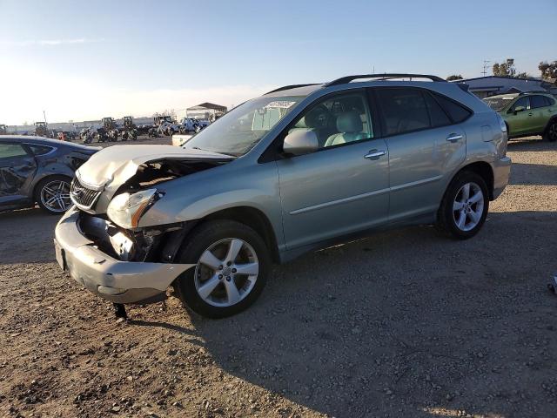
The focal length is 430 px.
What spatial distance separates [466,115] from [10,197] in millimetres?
7060

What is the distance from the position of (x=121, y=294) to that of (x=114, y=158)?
1.20 m

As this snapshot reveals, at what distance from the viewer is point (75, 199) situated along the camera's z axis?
12.2 feet

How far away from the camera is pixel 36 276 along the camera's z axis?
181 inches

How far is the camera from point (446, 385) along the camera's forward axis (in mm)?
2535

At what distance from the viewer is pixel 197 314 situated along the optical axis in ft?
11.3

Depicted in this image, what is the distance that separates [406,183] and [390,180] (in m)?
0.22

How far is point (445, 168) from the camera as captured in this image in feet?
14.8

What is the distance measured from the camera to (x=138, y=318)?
3.56 meters

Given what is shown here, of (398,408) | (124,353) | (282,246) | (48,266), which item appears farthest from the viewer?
(48,266)

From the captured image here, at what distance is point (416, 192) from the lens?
4367mm

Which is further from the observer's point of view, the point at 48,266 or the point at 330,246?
the point at 48,266

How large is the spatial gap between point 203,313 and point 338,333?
1.04 metres

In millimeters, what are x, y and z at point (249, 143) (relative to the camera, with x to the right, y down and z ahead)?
(-252, -568, 3713)

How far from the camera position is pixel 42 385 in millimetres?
2723

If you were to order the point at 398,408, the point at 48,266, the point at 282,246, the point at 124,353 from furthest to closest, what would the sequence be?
the point at 48,266 → the point at 282,246 → the point at 124,353 → the point at 398,408

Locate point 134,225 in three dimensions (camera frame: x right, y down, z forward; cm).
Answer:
(-100, 11, 300)

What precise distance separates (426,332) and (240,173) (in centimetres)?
182

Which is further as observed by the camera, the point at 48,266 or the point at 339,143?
the point at 48,266

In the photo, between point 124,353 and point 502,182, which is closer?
point 124,353

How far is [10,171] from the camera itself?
23.6 feet

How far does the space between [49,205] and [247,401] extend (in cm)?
637

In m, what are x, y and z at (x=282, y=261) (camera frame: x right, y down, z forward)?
(0.03, 0.45, 3.70)
